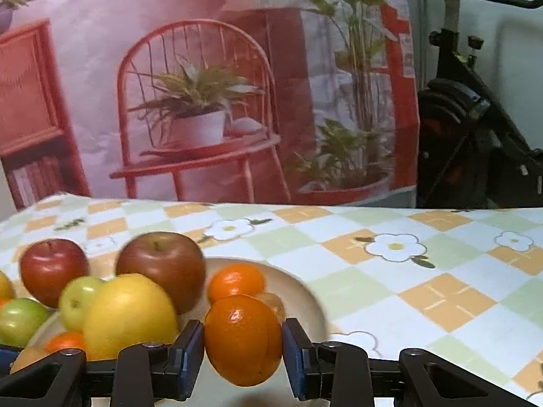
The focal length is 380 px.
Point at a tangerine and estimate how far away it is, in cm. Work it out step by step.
Position in the image: (241, 329)
Opposite edges: (243, 295), (243, 386)
Size in the image = 386 - 295 = 91 px
Physical size: about 3.7 cm
Distance = focal length * physical size / size in the image = 380 * 3.7 / 91 = 15.5 cm
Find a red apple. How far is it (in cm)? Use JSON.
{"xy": [49, 263], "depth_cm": 28.1}
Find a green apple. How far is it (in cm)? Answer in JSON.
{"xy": [79, 293], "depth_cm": 23.7}
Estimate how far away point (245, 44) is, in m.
0.88
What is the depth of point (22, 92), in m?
0.74
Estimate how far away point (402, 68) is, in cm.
102.1
